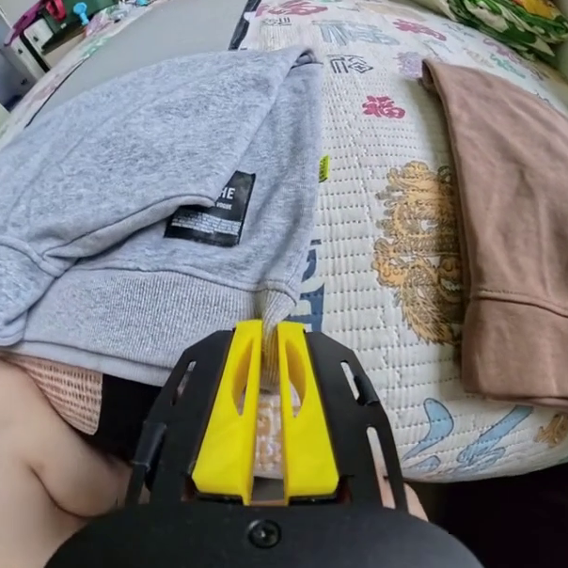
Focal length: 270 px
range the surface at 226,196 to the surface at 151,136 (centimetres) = 14.5
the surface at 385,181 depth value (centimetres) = 34.9
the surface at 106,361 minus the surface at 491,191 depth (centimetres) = -4.5
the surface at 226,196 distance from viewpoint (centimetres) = 33.0
